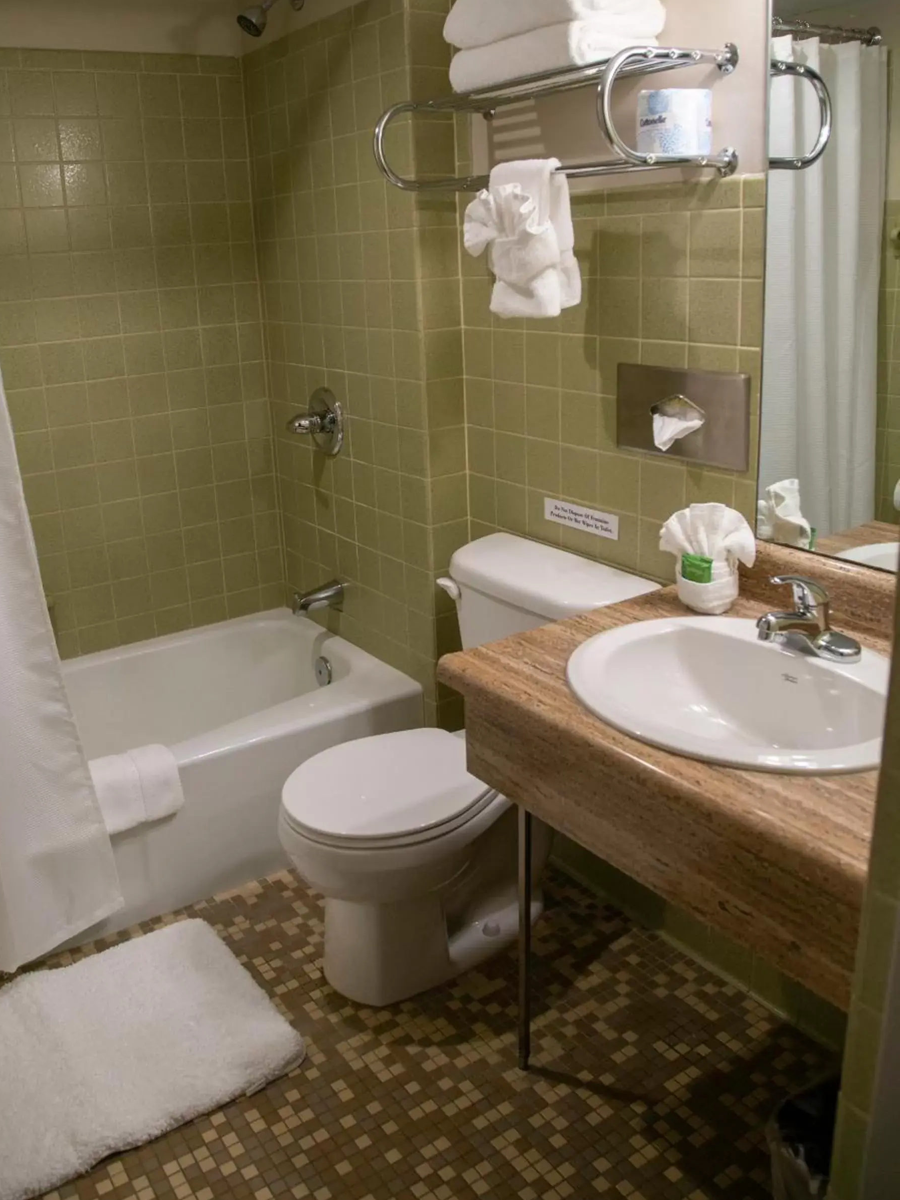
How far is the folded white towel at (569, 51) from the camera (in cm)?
173.5
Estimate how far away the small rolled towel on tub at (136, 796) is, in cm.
220.9
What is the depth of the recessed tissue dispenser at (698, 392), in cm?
182.4
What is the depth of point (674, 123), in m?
1.63
